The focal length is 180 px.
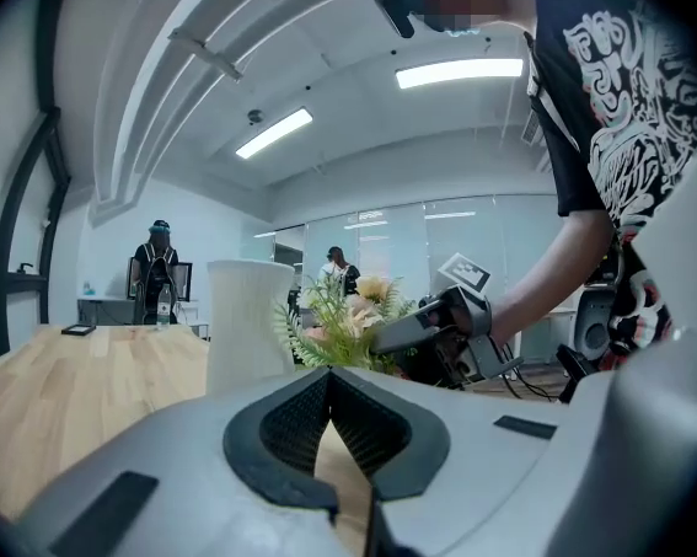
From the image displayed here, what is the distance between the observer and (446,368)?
0.665 feet

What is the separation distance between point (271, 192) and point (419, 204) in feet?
11.40

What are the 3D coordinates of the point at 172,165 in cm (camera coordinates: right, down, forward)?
(-286.9, -191.3, 198.9)

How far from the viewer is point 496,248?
2.43 m

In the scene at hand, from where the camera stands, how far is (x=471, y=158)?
8.236ft

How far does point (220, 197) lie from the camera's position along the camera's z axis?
293.2 cm

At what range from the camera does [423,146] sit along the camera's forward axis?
110.93 inches

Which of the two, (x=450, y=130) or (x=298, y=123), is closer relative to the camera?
(x=298, y=123)

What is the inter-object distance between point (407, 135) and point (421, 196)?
43.97 inches

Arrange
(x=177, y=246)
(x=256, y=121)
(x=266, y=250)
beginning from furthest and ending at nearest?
(x=266, y=250)
(x=177, y=246)
(x=256, y=121)

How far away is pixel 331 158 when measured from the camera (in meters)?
3.24

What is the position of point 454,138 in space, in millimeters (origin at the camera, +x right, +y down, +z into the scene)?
(1907, -2439, 2594)

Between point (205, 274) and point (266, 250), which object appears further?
point (266, 250)

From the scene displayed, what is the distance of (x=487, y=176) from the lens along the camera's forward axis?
2432 mm

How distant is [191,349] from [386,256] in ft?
9.56

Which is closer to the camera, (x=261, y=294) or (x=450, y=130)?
(x=261, y=294)

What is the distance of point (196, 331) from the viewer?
247.7 cm

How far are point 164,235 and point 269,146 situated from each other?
2482mm

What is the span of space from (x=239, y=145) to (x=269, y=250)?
7.648 ft

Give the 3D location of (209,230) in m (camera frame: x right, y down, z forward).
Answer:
(-2.500, -0.882, 2.765)

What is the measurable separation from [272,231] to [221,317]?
4.56 m

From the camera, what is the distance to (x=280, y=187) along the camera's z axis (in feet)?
13.25

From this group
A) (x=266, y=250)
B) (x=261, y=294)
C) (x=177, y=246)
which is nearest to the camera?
(x=261, y=294)
